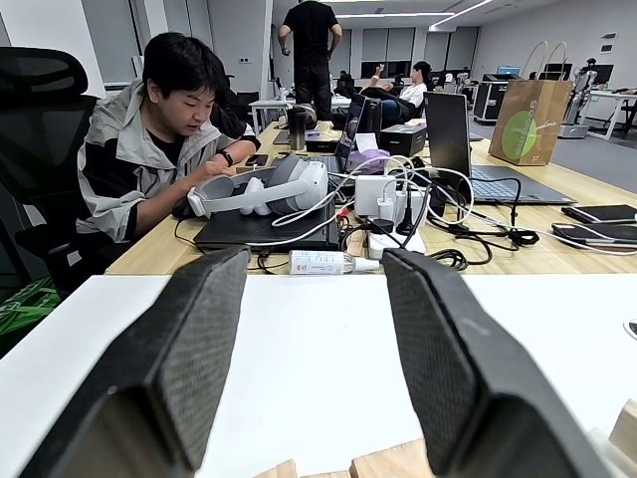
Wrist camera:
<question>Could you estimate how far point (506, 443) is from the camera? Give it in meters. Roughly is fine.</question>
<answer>0.05 m</answer>
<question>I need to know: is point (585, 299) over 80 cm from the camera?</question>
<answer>no</answer>
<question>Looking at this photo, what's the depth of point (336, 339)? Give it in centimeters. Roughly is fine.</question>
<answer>35 cm</answer>
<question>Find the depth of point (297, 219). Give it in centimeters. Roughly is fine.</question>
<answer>58 cm</answer>
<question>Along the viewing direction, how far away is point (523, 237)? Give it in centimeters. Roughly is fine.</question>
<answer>56 cm</answer>
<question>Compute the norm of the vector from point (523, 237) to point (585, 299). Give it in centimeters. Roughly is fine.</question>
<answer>18 cm</answer>
